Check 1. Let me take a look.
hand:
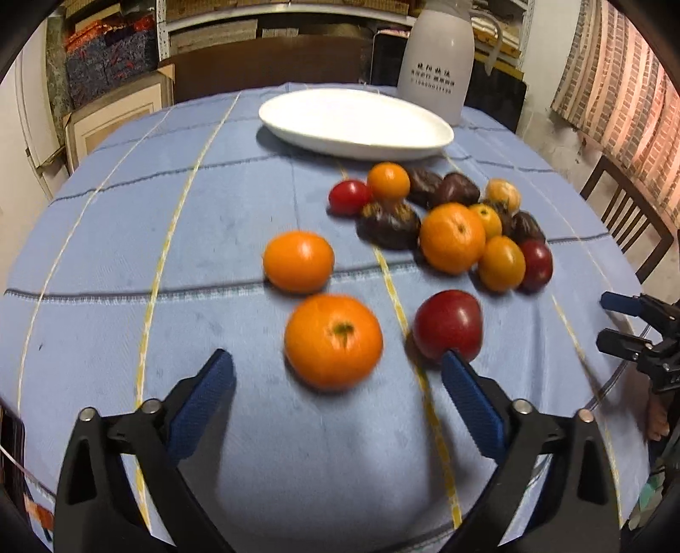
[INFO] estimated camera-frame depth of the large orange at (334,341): 10.2 cm
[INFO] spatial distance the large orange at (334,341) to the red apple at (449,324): 5.5 cm
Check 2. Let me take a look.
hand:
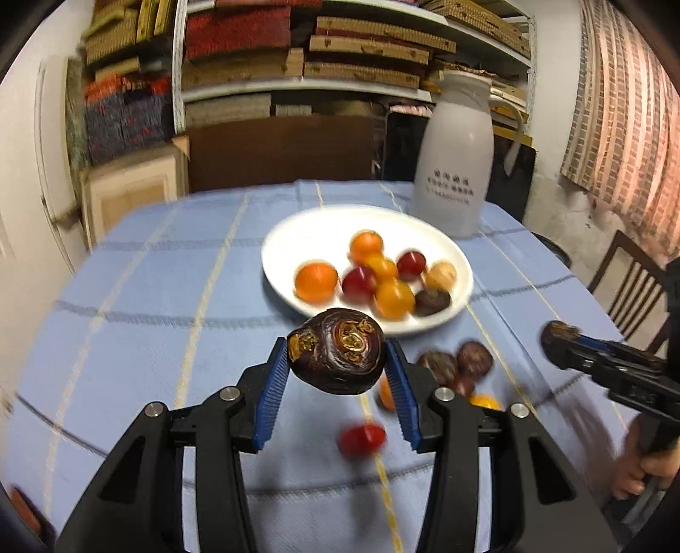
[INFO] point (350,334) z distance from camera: 11.3 cm
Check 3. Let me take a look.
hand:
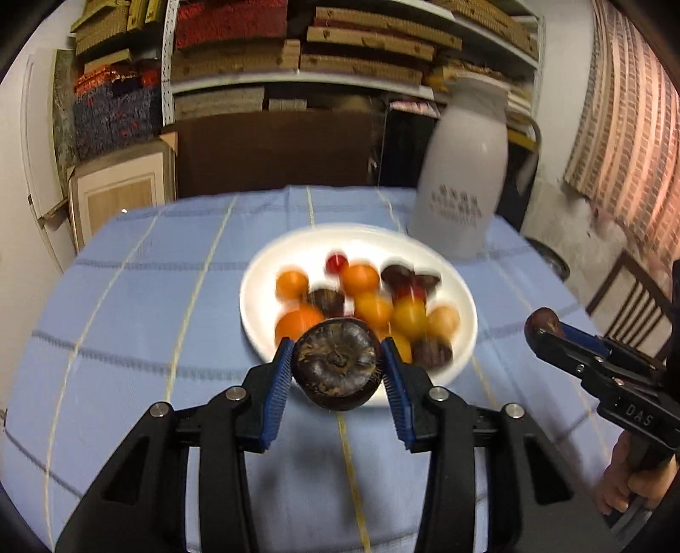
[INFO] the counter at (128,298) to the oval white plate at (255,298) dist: 19.4 cm
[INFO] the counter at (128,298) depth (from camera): 26.8 cm
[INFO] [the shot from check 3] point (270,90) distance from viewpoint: 86.3 cm
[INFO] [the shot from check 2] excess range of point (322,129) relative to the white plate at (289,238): 65.5 cm
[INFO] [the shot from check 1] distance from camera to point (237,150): 26.9 cm
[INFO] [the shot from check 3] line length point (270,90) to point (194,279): 97.1 cm
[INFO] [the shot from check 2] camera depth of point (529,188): 118.3 cm
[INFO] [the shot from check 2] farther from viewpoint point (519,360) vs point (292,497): point (519,360)
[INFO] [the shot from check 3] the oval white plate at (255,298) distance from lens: 26.4 cm
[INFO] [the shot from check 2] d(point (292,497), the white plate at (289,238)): 30.3 cm
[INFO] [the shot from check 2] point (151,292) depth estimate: 28.1 cm
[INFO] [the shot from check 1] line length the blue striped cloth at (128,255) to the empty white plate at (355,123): 33.0 cm
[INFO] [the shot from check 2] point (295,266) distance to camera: 32.3 cm
